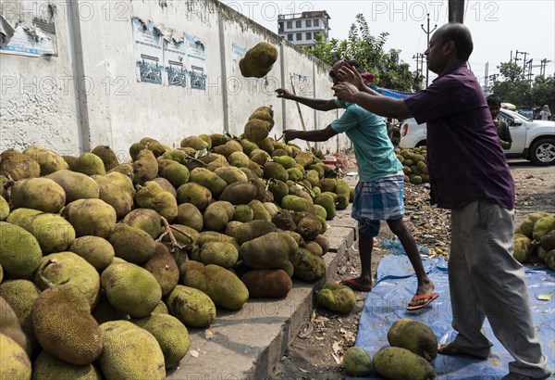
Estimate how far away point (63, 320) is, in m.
1.843
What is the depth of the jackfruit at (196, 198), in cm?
360.5
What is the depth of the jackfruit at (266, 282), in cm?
316.4
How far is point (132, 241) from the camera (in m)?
2.641
